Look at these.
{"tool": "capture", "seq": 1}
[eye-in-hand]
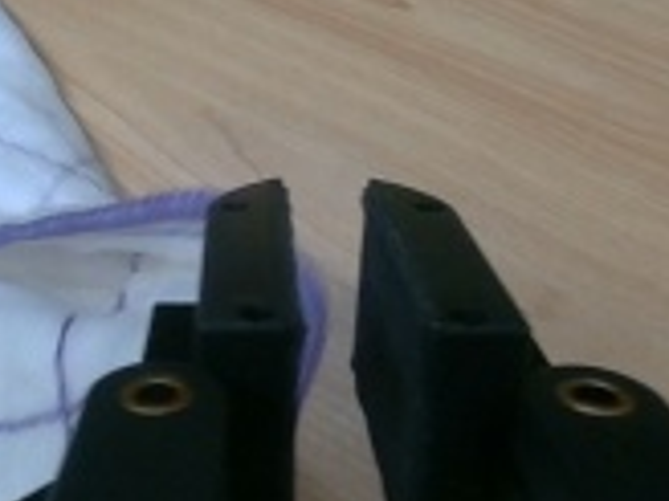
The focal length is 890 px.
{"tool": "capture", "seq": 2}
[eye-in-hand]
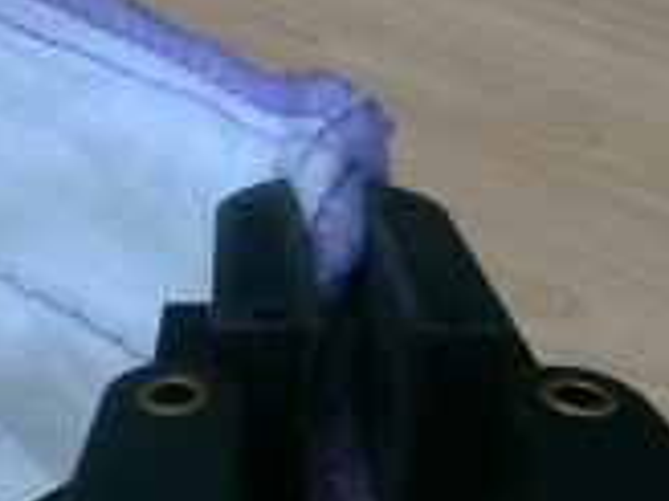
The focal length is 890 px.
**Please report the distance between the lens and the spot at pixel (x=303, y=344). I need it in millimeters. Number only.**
73

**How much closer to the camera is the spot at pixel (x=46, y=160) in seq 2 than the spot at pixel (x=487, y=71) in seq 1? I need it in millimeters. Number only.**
130

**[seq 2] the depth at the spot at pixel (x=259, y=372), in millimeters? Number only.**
73

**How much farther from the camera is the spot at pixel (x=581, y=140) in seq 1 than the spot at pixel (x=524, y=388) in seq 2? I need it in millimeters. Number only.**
144

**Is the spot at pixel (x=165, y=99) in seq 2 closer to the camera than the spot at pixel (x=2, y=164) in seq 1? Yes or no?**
yes

